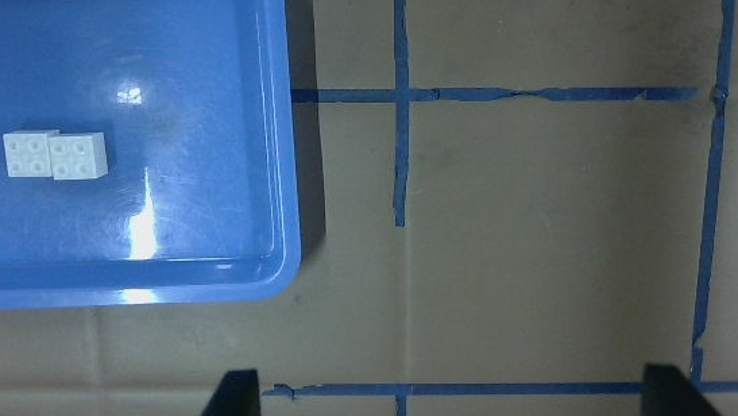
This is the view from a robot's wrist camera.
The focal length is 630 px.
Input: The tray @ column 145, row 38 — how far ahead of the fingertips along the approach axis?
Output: Projected onto the approach axis, the distance from the fingertips to the tray @ column 145, row 38 comes to 31.1 centimetres.
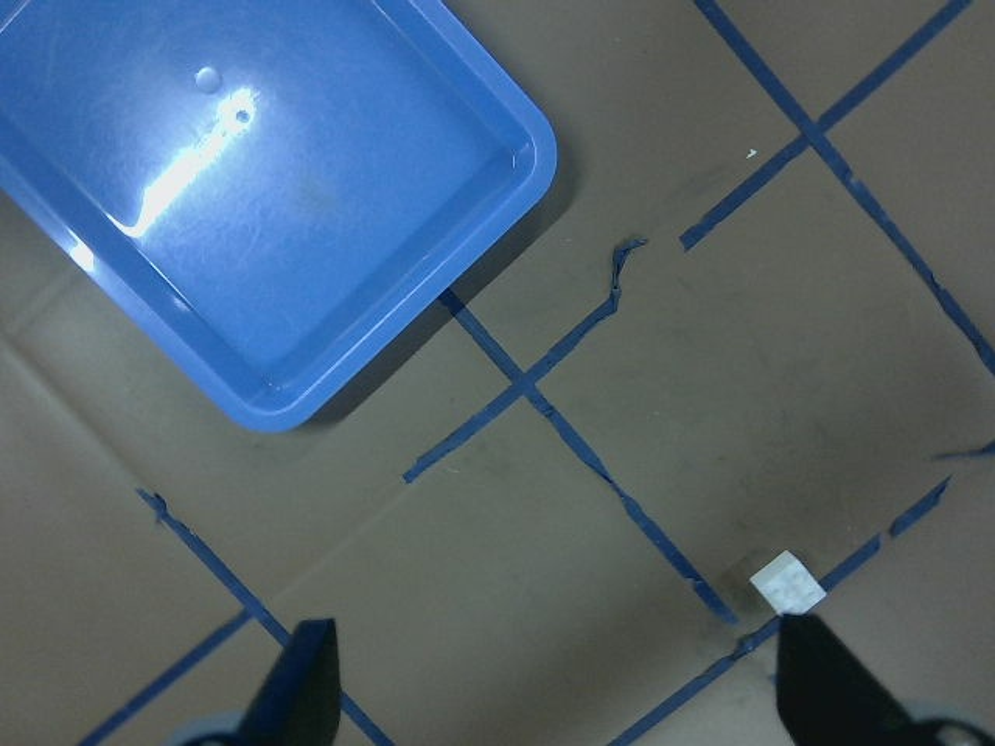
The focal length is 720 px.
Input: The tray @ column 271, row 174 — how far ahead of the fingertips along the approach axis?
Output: Projected onto the approach axis, the distance from the fingertips to the tray @ column 271, row 174 comes to 31.5 centimetres.
